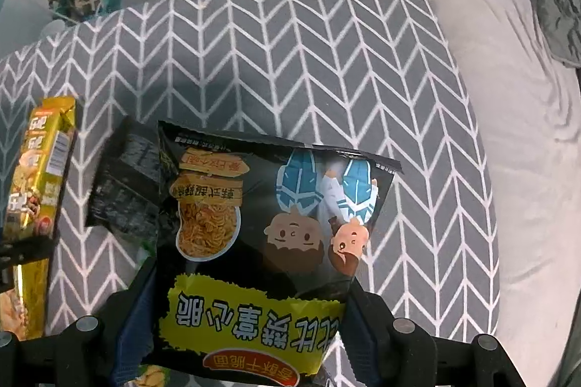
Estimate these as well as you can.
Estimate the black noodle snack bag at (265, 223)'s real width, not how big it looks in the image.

6.4 cm

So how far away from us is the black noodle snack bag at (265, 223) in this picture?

9.1 cm

